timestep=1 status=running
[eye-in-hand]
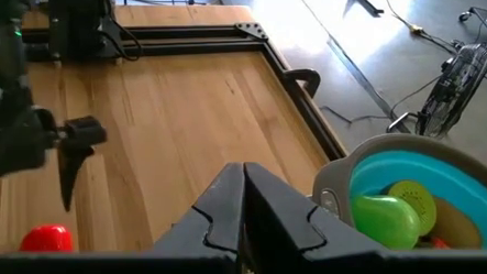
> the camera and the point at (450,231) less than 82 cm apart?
Yes
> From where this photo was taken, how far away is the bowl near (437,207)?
35.7 cm
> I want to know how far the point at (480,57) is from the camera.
176.8 cm
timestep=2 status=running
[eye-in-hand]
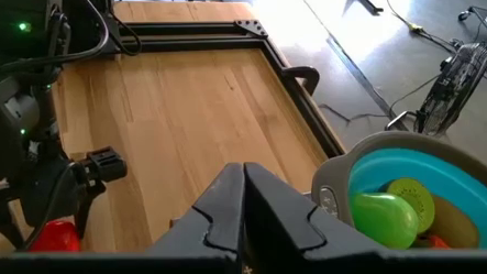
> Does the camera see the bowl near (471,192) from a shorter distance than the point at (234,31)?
Yes
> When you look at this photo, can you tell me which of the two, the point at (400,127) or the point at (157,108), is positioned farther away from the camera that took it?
The point at (400,127)
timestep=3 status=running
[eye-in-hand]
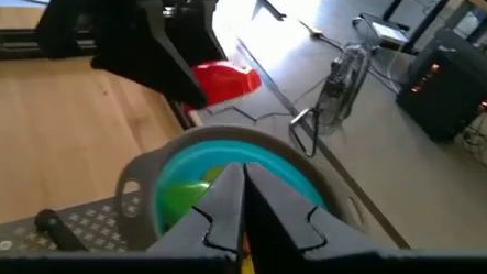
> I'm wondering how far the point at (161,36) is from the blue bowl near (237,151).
20.0 cm
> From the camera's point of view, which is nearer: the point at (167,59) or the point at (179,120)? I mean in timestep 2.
The point at (179,120)
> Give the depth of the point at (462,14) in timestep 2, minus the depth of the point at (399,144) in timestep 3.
84.8 cm
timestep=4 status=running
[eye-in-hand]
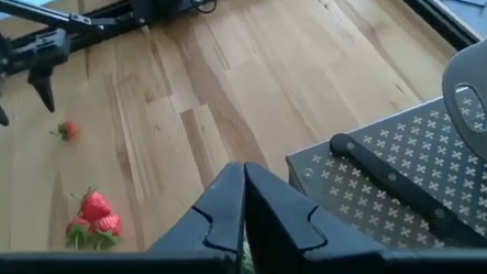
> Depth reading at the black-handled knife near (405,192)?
28.3 cm
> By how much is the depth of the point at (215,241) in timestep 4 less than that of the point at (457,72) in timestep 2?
174.2 cm
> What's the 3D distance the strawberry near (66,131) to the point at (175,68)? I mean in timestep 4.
19.5 cm
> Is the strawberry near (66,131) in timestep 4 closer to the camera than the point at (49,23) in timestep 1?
Yes
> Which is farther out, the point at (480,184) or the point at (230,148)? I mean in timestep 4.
The point at (230,148)
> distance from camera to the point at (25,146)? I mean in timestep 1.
28.2 cm
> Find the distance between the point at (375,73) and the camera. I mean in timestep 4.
52.2 cm
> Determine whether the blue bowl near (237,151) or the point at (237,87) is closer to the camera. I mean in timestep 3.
The point at (237,87)
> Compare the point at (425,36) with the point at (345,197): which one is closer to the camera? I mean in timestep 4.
The point at (345,197)
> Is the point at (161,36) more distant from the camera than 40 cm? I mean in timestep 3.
No
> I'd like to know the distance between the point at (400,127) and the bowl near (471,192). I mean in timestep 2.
188.8 cm
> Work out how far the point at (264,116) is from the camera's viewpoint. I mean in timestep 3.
220.4 cm
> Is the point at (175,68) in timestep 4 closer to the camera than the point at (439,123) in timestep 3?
Yes
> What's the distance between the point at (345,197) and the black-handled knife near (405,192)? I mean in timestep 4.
4.3 cm
